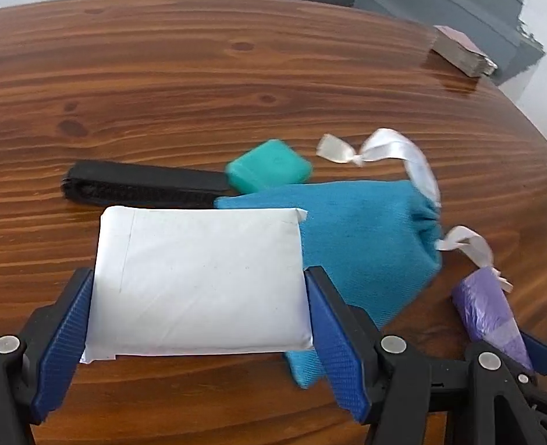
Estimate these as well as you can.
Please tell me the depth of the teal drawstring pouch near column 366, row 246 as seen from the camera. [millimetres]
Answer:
Approximately 168 mm.
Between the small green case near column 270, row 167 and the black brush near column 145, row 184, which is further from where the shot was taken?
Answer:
the small green case
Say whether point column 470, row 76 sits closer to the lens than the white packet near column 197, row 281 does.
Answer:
No
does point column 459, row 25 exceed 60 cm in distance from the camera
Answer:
Yes
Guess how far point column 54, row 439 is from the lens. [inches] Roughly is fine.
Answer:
Around 5 in.
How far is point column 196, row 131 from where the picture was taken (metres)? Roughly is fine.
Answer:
About 0.26 m.
